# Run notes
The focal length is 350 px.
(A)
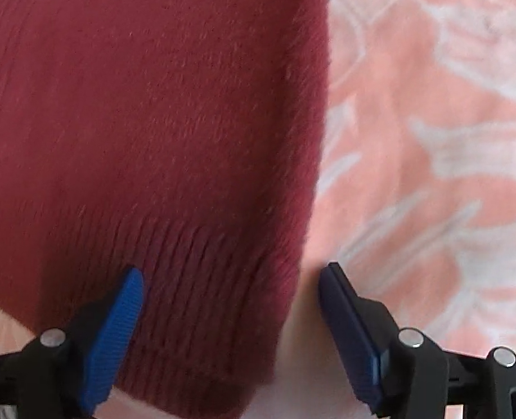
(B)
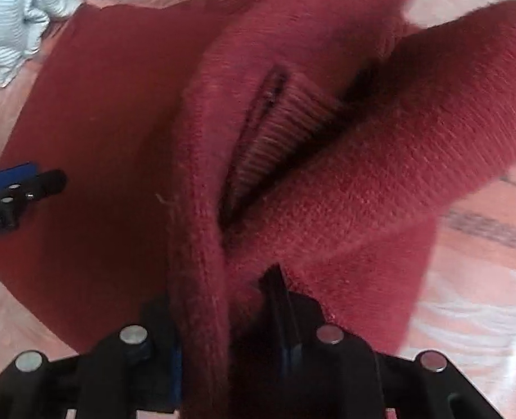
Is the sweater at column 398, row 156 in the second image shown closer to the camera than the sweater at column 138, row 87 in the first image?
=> yep
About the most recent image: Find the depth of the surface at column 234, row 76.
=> 0.110 m
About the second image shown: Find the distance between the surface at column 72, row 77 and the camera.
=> 0.260 m
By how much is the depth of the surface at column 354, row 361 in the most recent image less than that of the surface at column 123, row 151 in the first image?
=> 0.096 m
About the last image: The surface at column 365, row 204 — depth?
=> 0.108 m
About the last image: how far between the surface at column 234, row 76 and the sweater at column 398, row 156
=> 0.060 m
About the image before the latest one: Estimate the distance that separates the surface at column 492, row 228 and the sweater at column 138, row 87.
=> 0.184 m
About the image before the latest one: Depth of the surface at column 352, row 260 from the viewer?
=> 0.129 m
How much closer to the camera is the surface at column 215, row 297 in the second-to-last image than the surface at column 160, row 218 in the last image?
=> 0.075 m
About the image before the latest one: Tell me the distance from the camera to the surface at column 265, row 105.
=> 0.145 m
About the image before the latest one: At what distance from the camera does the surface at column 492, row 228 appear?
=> 0.112 m
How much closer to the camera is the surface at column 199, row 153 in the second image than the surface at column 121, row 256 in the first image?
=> 0.048 m
